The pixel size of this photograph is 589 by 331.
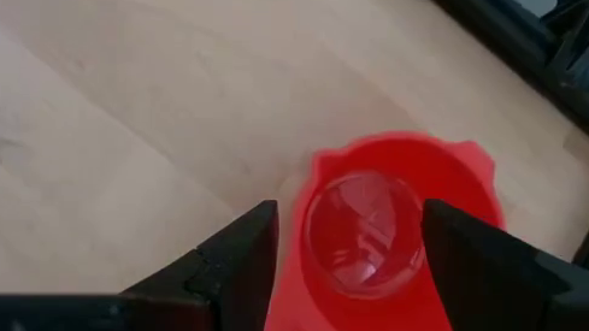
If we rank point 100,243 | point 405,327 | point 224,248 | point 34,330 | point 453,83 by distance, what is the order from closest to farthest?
point 34,330
point 224,248
point 405,327
point 100,243
point 453,83

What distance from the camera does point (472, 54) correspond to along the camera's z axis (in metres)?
0.211

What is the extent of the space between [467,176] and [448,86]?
75mm

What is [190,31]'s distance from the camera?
19.3 centimetres

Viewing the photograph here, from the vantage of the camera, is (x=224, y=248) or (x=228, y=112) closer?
(x=224, y=248)

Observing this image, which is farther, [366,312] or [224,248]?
[366,312]

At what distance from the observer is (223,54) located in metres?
0.194

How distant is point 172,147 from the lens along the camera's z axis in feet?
0.615

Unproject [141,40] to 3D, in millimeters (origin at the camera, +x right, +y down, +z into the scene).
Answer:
(-74, -61, 190)

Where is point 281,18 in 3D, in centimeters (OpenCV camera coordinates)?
(-0.7, -7.6, 20.0)

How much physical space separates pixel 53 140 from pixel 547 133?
10.04 inches

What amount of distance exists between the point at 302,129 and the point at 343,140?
22 millimetres

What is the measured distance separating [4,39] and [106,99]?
0.053 m

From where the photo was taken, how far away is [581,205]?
0.211m

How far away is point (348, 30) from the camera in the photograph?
20.4cm

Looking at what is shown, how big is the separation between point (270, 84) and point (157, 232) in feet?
0.292

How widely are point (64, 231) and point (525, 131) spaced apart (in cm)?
23.9

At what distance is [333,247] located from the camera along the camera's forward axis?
0.191 meters

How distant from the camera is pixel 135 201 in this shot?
183mm

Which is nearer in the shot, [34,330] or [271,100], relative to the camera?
[34,330]

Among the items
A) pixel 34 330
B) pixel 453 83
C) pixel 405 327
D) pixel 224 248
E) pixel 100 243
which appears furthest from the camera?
pixel 453 83

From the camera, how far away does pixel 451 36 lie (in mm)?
211

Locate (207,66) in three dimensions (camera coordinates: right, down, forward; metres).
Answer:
(-0.043, -0.049, 0.193)
